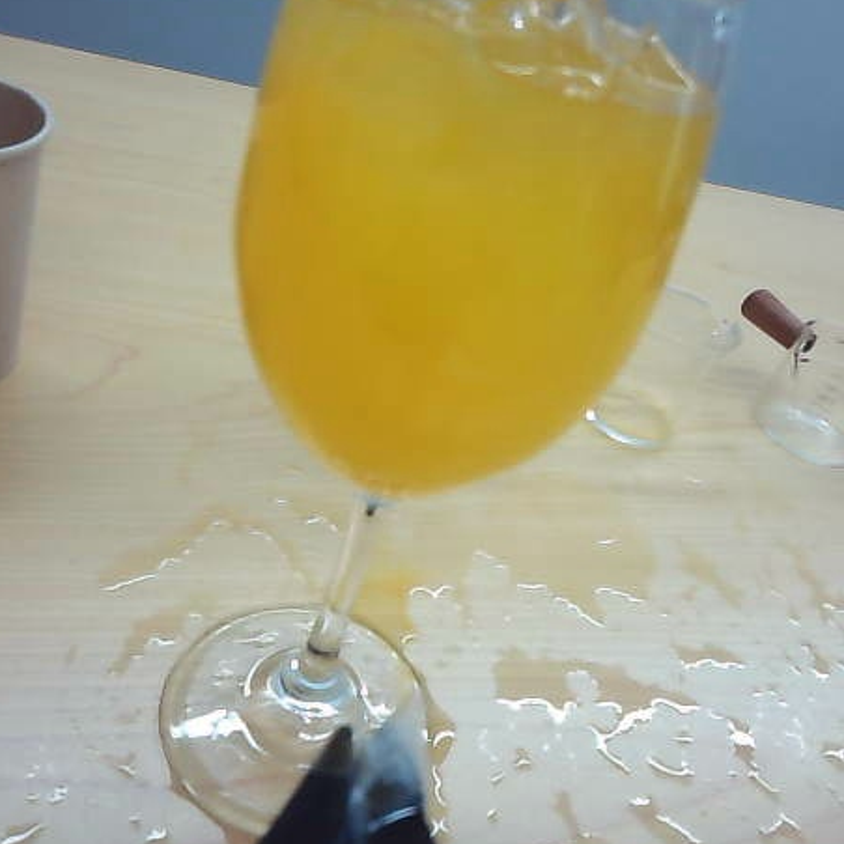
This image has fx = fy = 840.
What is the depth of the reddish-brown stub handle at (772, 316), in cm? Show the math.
Actual span ≈ 3.8 cm
Edges: (746, 296), (798, 336)
Apparent span = √((798 - 746)² + (336 - 296)²) = 66 px
Depth = focal length · actual span / apparent span = 840 · 3.8 / 66 = 48.4 cm
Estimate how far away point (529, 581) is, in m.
0.307
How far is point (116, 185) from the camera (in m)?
0.462
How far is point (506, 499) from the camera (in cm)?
34.2
